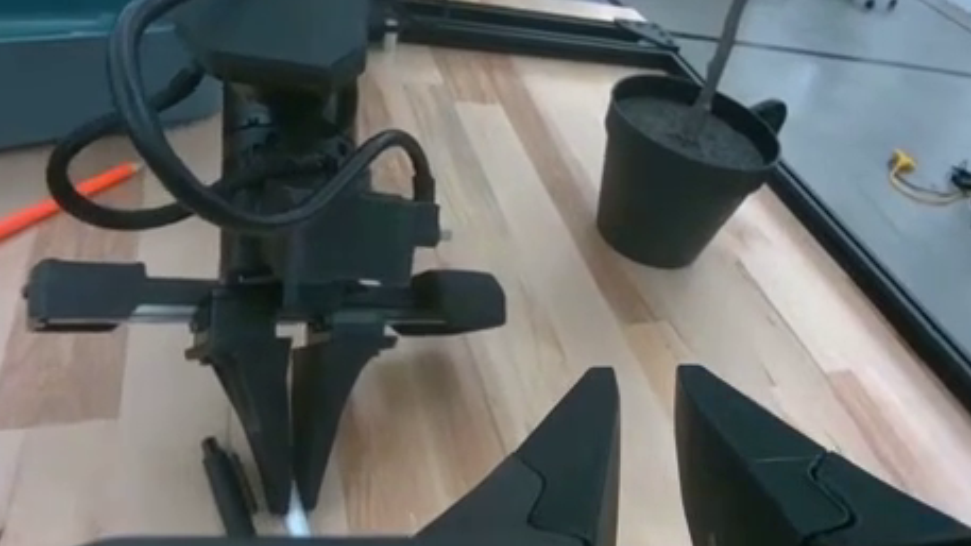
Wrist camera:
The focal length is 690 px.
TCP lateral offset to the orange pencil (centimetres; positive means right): -31
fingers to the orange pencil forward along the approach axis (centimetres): 25
